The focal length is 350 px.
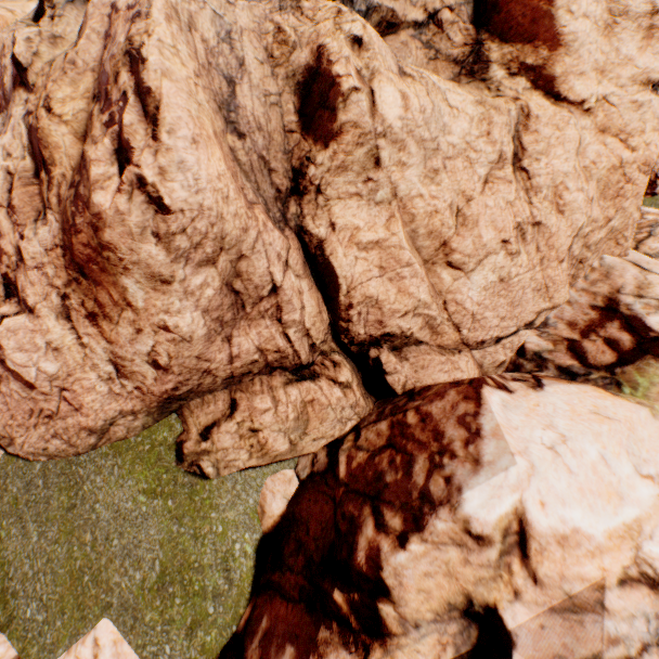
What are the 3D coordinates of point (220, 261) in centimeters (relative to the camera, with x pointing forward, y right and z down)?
(467, -148, -92)

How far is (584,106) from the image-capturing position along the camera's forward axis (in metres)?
5.52

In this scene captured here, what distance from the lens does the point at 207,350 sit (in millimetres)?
5141

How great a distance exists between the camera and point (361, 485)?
463 centimetres

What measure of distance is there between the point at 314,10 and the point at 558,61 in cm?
376

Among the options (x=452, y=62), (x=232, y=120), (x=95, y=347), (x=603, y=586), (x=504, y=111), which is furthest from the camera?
(x=452, y=62)

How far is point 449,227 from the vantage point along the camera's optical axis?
559 centimetres

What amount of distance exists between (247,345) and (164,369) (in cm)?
126

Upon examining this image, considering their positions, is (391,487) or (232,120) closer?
(391,487)

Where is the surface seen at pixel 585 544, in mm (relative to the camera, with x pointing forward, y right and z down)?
(3622, 2625, 2208)

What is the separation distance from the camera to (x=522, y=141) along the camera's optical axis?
5538mm

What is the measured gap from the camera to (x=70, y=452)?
5.82 meters

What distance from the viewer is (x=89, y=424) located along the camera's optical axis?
18.3ft

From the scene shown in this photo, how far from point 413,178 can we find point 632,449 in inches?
182

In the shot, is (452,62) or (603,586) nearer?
(603,586)

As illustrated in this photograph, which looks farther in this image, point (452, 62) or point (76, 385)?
point (452, 62)

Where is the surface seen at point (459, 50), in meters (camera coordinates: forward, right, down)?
(5.81, 2.15, -4.65)

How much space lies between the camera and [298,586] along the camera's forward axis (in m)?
4.54

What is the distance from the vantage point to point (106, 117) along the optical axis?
13.7 ft

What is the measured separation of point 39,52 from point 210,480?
297 inches

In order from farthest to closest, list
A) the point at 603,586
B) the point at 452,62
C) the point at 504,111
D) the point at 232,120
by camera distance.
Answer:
the point at 452,62 → the point at 504,111 → the point at 232,120 → the point at 603,586

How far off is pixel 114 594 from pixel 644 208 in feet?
39.3

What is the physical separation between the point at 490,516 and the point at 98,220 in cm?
556
